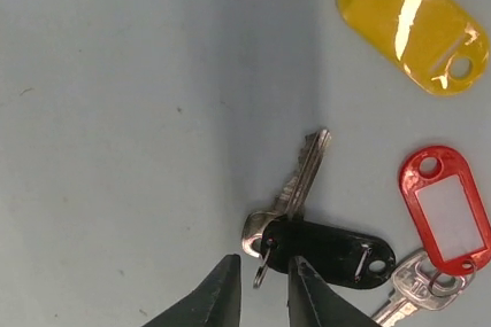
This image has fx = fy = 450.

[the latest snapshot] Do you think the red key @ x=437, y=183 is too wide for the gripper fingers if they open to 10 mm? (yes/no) Yes.
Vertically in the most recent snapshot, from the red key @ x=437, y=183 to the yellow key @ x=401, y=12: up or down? Up.
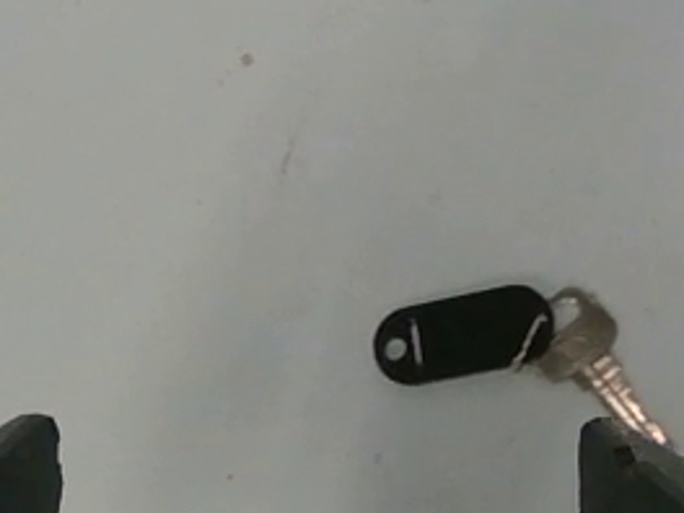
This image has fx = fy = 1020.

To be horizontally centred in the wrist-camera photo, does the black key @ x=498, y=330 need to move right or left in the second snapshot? Left.
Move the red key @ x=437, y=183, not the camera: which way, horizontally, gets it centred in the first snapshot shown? Left.
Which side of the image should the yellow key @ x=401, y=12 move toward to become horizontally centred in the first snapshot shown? Left.
